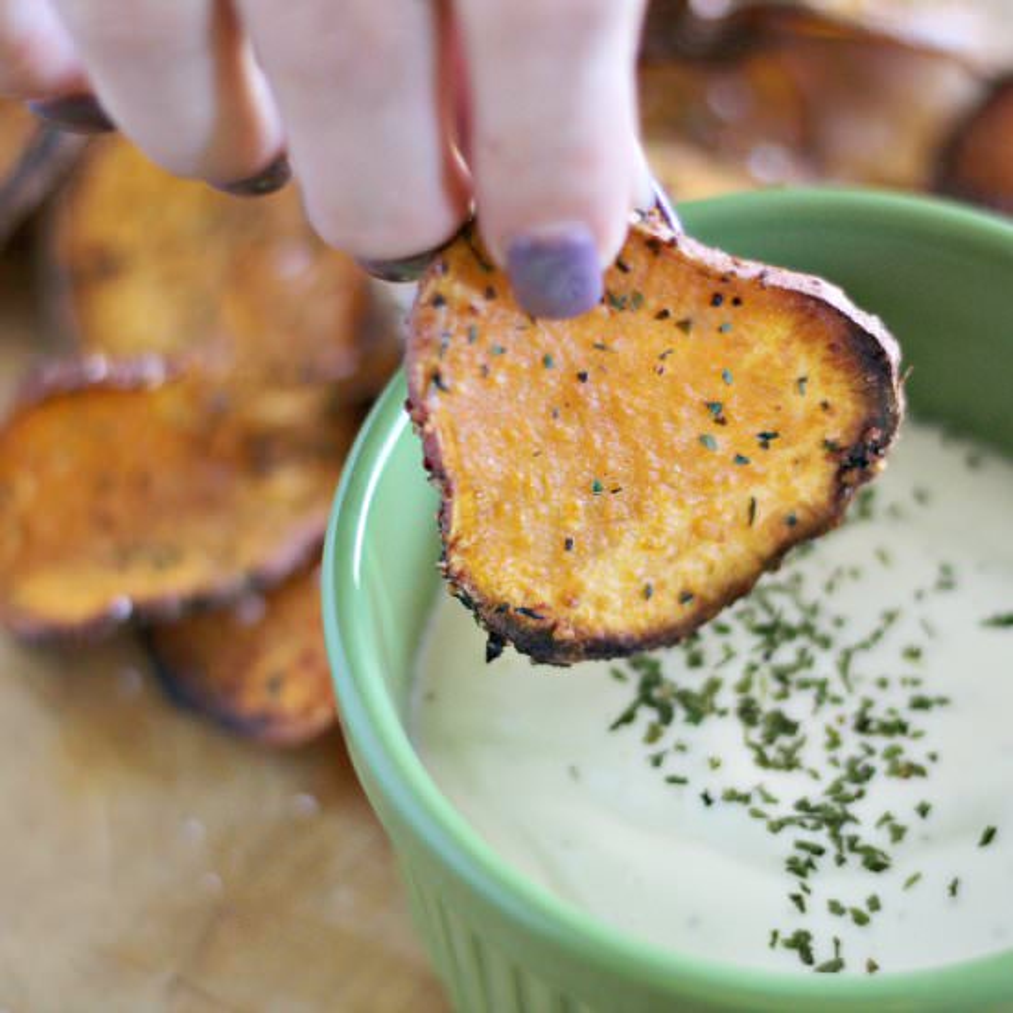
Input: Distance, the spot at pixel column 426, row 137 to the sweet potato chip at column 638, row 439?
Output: 51mm.
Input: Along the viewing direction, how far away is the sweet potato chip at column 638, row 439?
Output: 231mm.
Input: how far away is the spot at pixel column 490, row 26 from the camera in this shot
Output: 182mm.
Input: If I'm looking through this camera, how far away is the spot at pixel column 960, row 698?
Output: 252mm.
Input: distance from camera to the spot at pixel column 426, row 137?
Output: 192mm.
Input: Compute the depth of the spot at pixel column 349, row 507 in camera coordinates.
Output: 242mm.
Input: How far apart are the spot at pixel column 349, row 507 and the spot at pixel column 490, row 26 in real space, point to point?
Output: 74mm.
